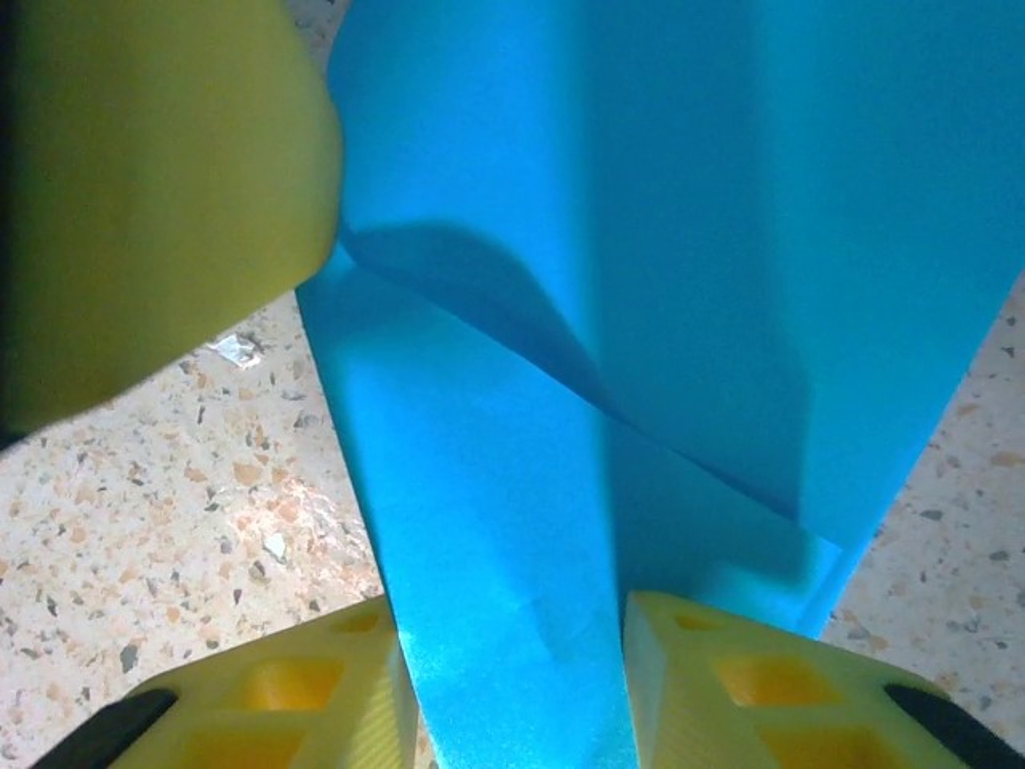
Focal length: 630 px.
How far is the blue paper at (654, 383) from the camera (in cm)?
9.3
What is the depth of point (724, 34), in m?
0.09
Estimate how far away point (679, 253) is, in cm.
9.4
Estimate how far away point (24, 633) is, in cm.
11.7
